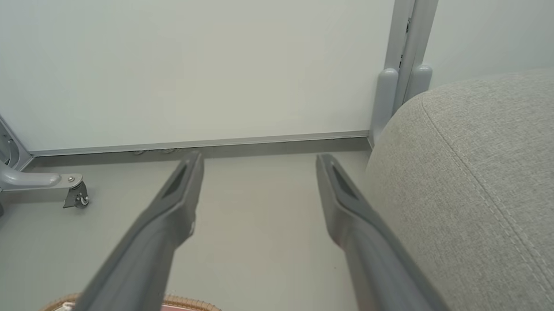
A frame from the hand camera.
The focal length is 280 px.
Compute the depth of the spot at (59, 2) in camera coordinates. In centimetres, please. -> about 47.7 centimetres
Give me the difference in range between the spot at (90, 130) and the spot at (113, 27), the first being farther. In centimetres, please. -> about 16.4 centimetres
Tell me the distance from the viewpoint to the spot at (168, 64). In centimetres, please. -> about 56.9 centimetres
Estimate depth: the spot at (330, 92). In centimetres, please. -> about 62.6 centimetres
Which one is deeper in the image, the spot at (131, 180) or the spot at (31, 298)? -> the spot at (131, 180)
Determine the distance from the spot at (59, 2) to the spot at (31, 298). In centimetres, please. -> about 57.7 centimetres
